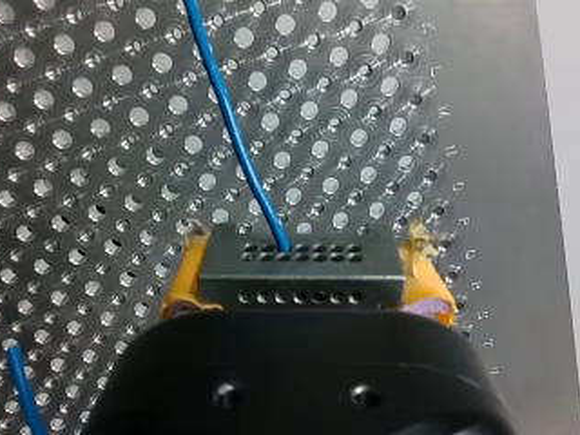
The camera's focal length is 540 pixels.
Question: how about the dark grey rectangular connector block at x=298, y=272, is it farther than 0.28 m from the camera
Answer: no

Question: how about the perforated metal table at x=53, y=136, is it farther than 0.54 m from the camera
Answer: no

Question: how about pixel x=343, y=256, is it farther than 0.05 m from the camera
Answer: yes

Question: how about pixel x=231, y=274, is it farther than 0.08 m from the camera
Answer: yes

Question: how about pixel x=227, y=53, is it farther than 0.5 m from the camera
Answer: no

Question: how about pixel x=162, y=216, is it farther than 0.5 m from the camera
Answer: no

